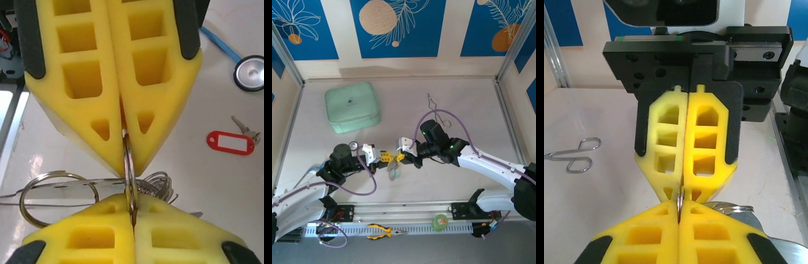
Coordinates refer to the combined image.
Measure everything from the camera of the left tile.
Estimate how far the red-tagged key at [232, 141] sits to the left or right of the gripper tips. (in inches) right by 4.2 inches
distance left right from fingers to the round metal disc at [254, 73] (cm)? right by 14.5 centimeters
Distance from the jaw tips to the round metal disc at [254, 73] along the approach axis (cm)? approximately 25.3 centimeters
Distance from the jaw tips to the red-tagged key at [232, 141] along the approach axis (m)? approximately 0.184 meters
